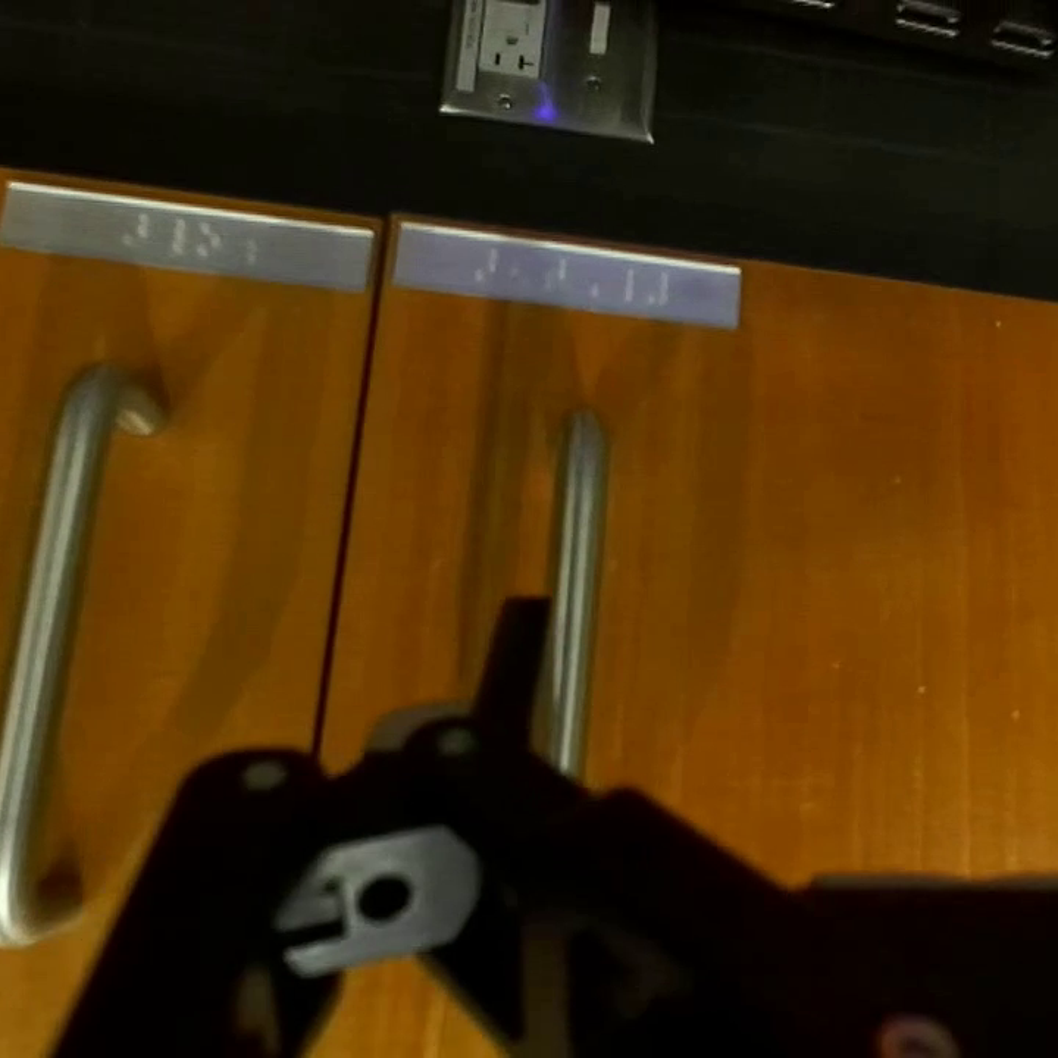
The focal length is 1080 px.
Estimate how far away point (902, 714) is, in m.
0.229
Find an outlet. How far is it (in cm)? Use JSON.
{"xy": [500, 60], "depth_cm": 56.8}
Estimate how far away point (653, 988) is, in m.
0.082
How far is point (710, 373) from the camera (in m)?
0.238
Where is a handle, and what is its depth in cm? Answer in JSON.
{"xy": [30, 908], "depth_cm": 17.8}
